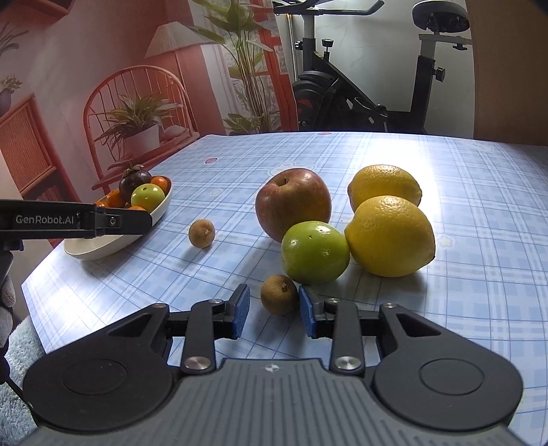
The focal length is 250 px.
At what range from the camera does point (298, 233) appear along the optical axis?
6.74 inches

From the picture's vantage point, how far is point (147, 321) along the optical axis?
79 millimetres

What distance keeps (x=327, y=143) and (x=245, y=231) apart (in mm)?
243

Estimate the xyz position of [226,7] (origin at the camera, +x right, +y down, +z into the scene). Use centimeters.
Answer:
(-18.1, -88.0, 74.9)

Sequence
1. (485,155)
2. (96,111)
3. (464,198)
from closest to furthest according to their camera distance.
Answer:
(464,198) → (485,155) → (96,111)

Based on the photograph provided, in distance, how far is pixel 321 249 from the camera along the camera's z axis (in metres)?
0.160

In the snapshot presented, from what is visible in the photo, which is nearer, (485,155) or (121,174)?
(485,155)

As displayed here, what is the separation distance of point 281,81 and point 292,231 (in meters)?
1.075

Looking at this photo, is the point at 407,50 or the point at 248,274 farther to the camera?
the point at 407,50

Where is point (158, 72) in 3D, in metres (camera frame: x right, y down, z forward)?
(-0.401, -0.543, 0.733)

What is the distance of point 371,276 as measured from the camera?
0.587 ft

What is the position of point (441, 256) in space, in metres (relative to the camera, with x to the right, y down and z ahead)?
(0.137, 0.025, 0.174)

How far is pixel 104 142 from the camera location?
2.364ft

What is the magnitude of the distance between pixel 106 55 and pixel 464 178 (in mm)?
1007

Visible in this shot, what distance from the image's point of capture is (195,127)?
0.909 meters

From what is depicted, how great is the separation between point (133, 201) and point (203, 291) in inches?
6.89

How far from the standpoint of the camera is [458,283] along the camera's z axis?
0.149 meters

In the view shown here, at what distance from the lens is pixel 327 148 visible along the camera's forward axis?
0.397 m

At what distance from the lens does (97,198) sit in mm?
769

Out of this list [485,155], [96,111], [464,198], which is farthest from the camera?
[96,111]

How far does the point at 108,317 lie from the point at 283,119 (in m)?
1.108

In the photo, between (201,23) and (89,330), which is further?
(201,23)

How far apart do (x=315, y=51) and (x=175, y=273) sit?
1165 millimetres
